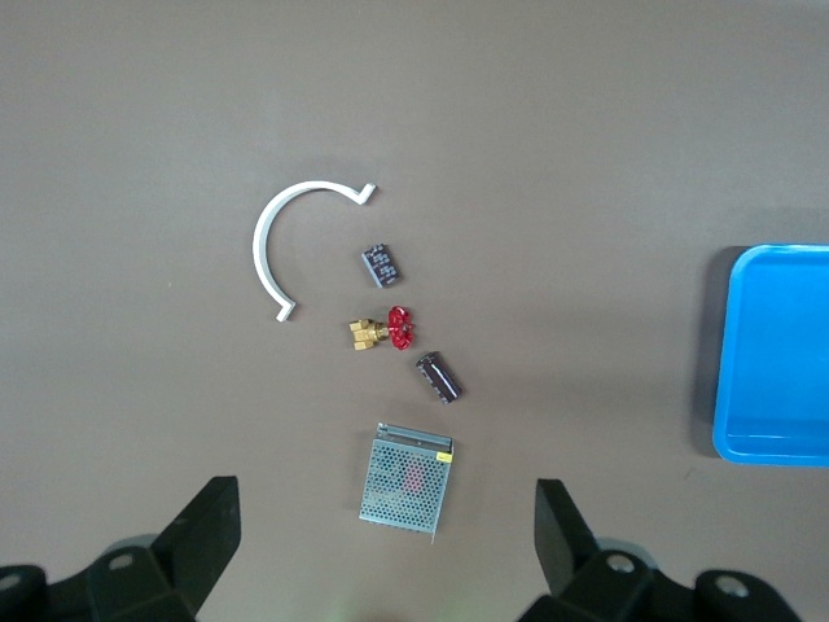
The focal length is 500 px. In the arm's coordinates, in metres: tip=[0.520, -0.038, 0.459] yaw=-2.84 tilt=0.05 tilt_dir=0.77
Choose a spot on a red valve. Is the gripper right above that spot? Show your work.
Red valve: at (402, 329)
Spot straight below the gripper: (428, 324)
Offset right in the image: about -0.029 m
Offset up in the image: about 0.000 m
Image right, in the arm's axes = (cos(yaw), sin(yaw)) = (cos(-2.84), sin(-2.84)) = (-0.955, -0.297)
Image up, in the arm's axes = (-sin(yaw), cos(yaw)) = (0.297, -0.955)
Move = offset right * image right + offset up * image up = -0.029 * (-0.955, -0.297) + 0.000 * (0.297, -0.955) = (0.028, 0.009) m
Target = tip + move = (0.520, -0.038) + (0.028, 0.009) = (0.548, -0.029) m
Distance to move = sqrt(0.028^2 + 0.009^2) = 0.029 m
Lined up (within 0.02 m)? 0.029 >= 0.02, so no
